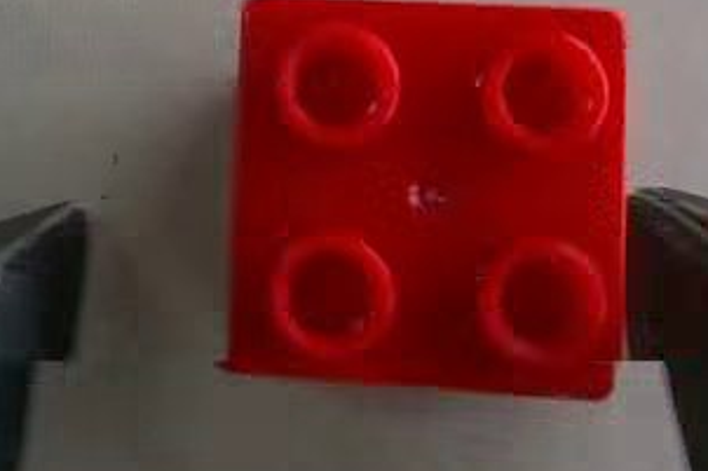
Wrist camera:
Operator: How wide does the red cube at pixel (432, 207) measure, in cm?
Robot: 3.6 cm
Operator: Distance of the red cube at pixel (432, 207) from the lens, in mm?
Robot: 87 mm
